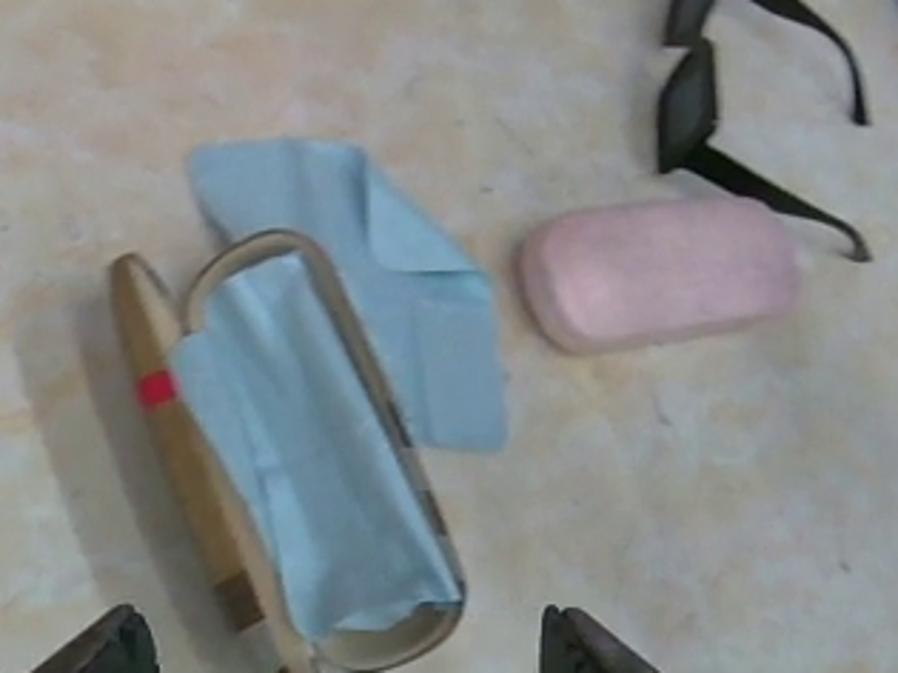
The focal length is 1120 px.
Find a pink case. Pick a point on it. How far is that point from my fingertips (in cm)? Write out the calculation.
Where the fingertips would meet: at (349, 638), depth ≈ 14.9 cm
Pink case: at (674, 266), depth ≈ 49.1 cm
Forward = object depth − fingertip depth = 49.1 − 14.9 = 34.2 cm
Right of the fingertips ≈ 14.6 cm
Down from the fingertips ≈ -12.0 cm
Straight-line distance = √(forward² + right² + down²) = √(34.2² + 14.6² + (-12.0)²) = 39.1 cm
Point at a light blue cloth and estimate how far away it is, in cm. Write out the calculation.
Position in the image: (426, 309)
Opposite edges: (251, 144), (506, 417)
Apparent size = √((506 − 251)² + (417 − 144)²) = 374 px
Real size ≈ 15.4 cm
Distance from the camera = focal length × real size / apparent size = 1120 × 15.4 / 374 = 46.1 cm
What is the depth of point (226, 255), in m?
0.40
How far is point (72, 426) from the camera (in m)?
0.39
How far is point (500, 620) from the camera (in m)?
0.44
